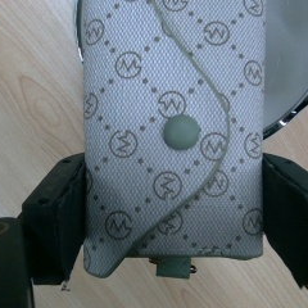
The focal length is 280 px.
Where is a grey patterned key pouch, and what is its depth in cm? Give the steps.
Position in the image: (173, 121)
Opposite edges: (85, 138), (261, 138)
Apparent span = 261 - 85 = 176 px
Real span ~ 5.5 cm
Depth = focal length * real span / apparent span = 280 * 5.5 / 176 = 8.8 cm
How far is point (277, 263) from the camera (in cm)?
25.0
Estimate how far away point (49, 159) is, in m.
0.216
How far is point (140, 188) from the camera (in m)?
0.084
